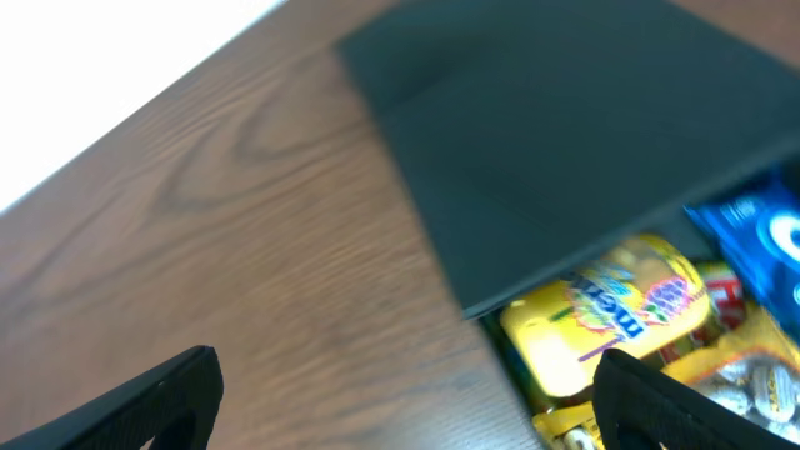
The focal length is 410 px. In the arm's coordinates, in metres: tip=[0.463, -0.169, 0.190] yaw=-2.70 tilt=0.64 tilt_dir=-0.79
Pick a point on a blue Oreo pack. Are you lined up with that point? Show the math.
Blue Oreo pack: pixel (751, 223)
Spot straight below the gripper: (469, 314)
Gap right in the image ≈ 0.152 m
Gap up in the image ≈ 0.053 m
Image right, in the arm's axes = (cos(yaw), sin(yaw)) = (cos(-2.70), sin(-2.70)) = (-0.904, -0.427)
Image up, in the arm's axes = (-sin(yaw), cos(yaw)) = (0.427, -0.904)
Move = gap right × image right + gap up × image up = 0.152 × (-0.904, -0.427) + 0.053 × (0.427, -0.904) = (-0.115, -0.113) m
Goal = tip + move = (0.463, -0.169) + (-0.115, -0.113) = (0.348, -0.282) m
Distance to move = √((-0.115)² + (-0.113)²) = 0.161 m
Lined up (within 0.02 m)? 0.161 ≥ 0.02, so no
